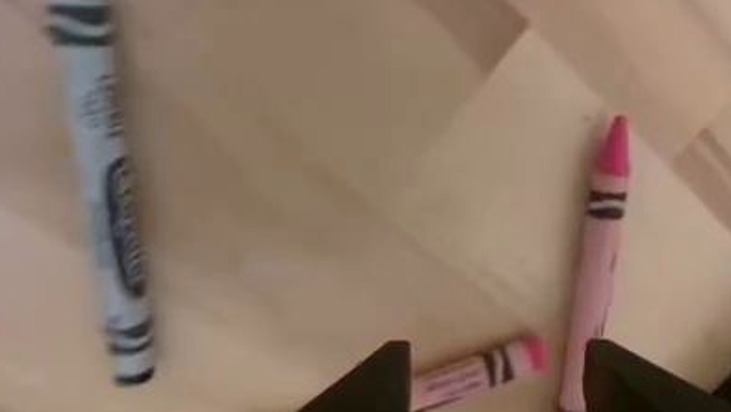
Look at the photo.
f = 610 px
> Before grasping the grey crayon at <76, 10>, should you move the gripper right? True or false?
False
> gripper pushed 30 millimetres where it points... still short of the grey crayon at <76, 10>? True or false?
False
